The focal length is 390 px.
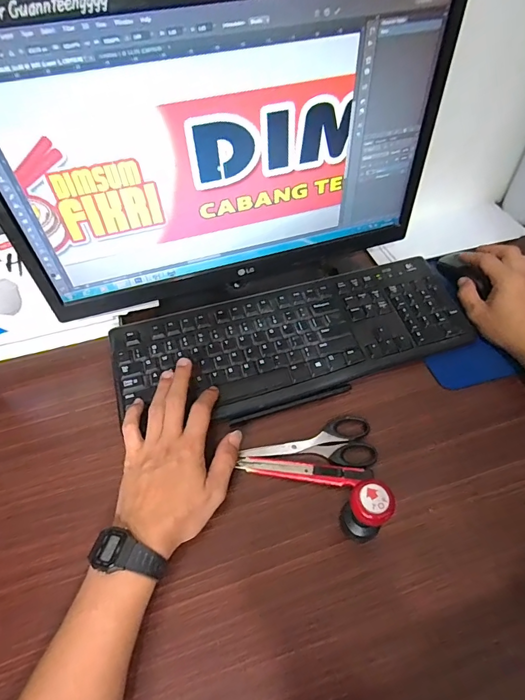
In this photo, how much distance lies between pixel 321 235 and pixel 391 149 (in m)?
0.11

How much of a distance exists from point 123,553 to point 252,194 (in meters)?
0.35

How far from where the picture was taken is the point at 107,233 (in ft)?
1.27

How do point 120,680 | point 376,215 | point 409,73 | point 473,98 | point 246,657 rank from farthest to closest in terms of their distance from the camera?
point 473,98 > point 376,215 > point 409,73 > point 246,657 > point 120,680

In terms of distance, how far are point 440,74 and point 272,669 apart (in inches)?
21.63

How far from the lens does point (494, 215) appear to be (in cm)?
67.3

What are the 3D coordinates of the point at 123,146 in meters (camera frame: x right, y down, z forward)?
(-0.120, -0.176, 0.340)

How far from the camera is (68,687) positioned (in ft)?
0.89

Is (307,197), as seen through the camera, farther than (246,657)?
Yes

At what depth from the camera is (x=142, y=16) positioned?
281mm

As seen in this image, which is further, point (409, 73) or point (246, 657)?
point (409, 73)

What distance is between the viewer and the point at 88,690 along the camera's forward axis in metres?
0.27

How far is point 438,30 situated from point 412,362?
328 millimetres

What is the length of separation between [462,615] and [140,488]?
12.42 inches

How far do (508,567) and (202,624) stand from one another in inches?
11.47

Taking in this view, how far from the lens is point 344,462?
0.41 meters

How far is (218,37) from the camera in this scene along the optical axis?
0.30 m

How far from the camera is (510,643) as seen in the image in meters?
0.35

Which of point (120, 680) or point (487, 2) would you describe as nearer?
point (120, 680)

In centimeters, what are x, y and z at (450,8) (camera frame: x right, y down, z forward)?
(16.1, -29.2, 33.7)

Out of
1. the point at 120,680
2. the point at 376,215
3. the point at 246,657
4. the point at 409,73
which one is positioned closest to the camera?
the point at 120,680

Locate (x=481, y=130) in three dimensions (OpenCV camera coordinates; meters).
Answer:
(0.334, -0.335, 0.601)

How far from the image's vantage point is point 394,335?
493mm
